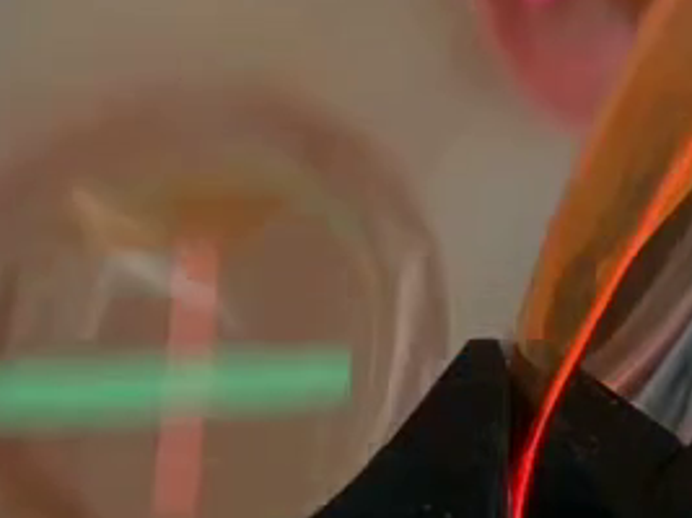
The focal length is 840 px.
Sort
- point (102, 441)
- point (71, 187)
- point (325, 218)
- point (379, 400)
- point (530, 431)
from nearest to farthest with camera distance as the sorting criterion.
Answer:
point (530, 431) → point (71, 187) → point (102, 441) → point (325, 218) → point (379, 400)

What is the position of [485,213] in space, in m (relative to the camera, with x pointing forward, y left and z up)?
(0.276, -0.047, 0.015)

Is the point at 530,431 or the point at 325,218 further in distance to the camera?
the point at 325,218

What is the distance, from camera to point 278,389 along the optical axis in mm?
247

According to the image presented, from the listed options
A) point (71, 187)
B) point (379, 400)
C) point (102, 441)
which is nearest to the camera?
point (71, 187)

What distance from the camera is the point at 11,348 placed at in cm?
20.0

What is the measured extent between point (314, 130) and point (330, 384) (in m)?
0.078

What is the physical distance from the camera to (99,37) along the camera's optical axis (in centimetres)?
19.3

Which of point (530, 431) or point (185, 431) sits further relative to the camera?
point (185, 431)

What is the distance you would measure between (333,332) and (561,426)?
0.580ft

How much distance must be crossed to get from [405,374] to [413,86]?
0.093 m

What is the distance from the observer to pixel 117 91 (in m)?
0.199

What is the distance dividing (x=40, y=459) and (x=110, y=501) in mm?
24

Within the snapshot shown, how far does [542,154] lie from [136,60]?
14.4 cm

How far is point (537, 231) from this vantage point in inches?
11.57

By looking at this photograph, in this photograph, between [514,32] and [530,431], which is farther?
[514,32]

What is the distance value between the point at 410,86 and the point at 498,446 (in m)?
0.183

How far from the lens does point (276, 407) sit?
0.812 feet

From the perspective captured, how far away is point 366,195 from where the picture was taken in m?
0.247

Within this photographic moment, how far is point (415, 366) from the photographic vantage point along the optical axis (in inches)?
10.91

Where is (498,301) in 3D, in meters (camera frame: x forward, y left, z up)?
(0.292, -0.055, -0.015)

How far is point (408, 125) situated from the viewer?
24.9cm

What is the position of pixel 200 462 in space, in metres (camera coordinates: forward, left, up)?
(0.237, 0.039, -0.056)
